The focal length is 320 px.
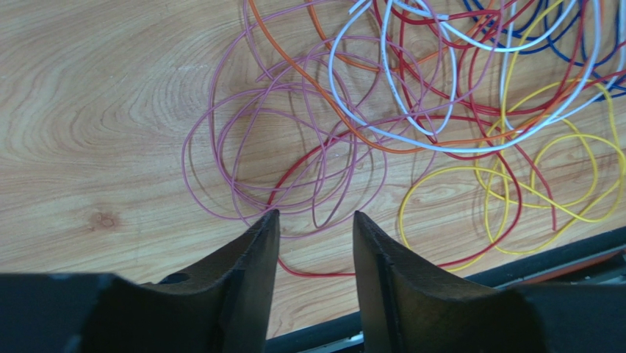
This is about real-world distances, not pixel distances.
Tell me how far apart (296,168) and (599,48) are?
20.5cm

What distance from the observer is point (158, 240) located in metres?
0.184

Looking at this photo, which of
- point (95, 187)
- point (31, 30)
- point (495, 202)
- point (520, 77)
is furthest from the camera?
point (495, 202)

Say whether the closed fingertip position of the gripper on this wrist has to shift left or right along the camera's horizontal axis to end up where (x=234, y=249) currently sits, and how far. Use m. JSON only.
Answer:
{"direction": "left", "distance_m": 0.024}

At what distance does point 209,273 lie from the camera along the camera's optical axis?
76 millimetres

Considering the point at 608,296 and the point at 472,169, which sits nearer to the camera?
the point at 608,296

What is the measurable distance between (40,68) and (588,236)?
1.219 ft

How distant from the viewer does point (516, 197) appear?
22.2cm

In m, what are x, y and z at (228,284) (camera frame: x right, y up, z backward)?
(-0.019, -0.022, -0.068)

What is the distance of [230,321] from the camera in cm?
6.3

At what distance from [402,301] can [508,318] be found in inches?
1.12

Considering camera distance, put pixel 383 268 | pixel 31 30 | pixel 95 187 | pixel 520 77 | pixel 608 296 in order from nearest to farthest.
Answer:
pixel 608 296, pixel 383 268, pixel 31 30, pixel 95 187, pixel 520 77

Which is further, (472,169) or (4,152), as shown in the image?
(472,169)

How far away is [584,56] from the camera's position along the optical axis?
7.68 inches

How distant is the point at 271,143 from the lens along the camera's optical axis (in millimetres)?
179

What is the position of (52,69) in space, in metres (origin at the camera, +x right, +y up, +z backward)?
(-0.126, 0.052, -0.148)

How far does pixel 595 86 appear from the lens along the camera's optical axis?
0.675 feet

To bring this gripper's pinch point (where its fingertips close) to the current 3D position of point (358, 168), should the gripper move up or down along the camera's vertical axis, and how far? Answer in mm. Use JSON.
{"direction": "up", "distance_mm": 25}

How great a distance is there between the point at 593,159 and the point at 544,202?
4.5 centimetres

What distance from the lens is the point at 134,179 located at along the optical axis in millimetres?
171

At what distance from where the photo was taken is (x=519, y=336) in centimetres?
3.2

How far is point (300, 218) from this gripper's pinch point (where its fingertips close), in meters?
0.049

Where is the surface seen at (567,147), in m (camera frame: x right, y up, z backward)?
(0.173, 0.022, -0.217)

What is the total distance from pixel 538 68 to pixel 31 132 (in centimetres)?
28.5

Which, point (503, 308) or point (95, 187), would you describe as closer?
point (503, 308)

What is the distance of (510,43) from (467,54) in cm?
2.7

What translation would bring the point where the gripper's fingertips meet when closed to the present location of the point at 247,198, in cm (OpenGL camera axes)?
(-4.1, 0.7, -3.7)
